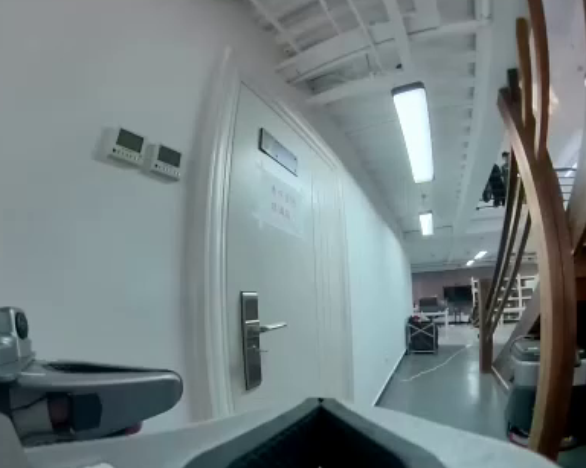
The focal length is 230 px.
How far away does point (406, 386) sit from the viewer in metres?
1.98

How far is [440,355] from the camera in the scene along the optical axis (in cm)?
275.6

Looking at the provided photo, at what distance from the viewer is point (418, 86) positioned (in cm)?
107.6

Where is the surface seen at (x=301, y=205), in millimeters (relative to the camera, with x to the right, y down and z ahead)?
(39, -140, 1119)

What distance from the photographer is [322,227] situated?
126.8 centimetres

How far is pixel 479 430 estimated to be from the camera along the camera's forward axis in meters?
0.97

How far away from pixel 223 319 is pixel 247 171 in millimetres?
522

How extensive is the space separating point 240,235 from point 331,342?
785 mm

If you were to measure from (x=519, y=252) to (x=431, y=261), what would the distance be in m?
2.77

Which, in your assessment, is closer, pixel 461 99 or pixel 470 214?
pixel 461 99

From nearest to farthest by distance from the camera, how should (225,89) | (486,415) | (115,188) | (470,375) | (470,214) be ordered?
(115,188) → (225,89) → (486,415) → (470,375) → (470,214)

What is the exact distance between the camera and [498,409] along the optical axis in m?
1.13

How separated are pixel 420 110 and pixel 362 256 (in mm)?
1127

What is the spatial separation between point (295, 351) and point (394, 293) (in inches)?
88.89

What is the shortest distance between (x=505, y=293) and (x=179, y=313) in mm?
2299

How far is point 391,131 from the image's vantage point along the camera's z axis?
1829 mm

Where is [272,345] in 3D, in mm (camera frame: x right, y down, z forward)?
(-83, 404, 782)

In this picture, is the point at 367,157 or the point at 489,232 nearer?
the point at 367,157

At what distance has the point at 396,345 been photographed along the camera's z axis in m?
2.54

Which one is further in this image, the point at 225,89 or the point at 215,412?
the point at 225,89

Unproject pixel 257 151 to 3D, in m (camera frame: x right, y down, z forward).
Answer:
(-0.142, -0.325, 0.914)

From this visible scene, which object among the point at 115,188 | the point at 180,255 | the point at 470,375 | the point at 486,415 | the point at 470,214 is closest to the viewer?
the point at 115,188

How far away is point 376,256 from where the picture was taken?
2.15 metres
